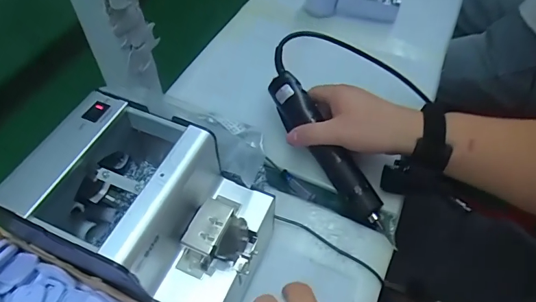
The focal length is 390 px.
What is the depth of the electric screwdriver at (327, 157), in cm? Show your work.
Edge pixels: (273, 79), (374, 224)
Actual span across the view ≈ 20.6 cm
Span in the image = √((374 − 273)² + (224 − 79)²) = 177 px
Depth = focal length × actual span / span in the image = 390 × 20.6 / 177 = 45.4 cm
